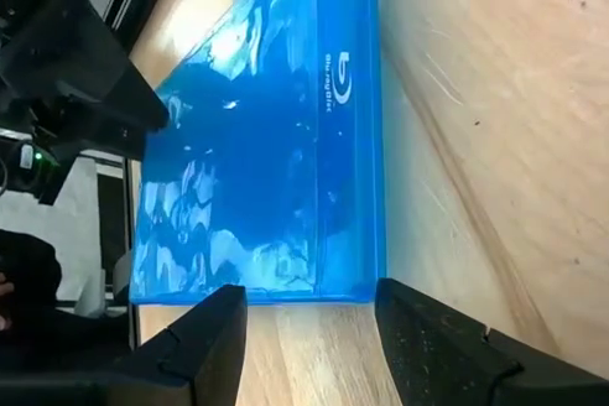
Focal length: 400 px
The sideways correction needed to align the end effector with the blue case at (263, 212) is 1.5 centimeters left.
Depth-wise, along the approach, the blue case lies in front of the fingers by 5.5 centimeters.
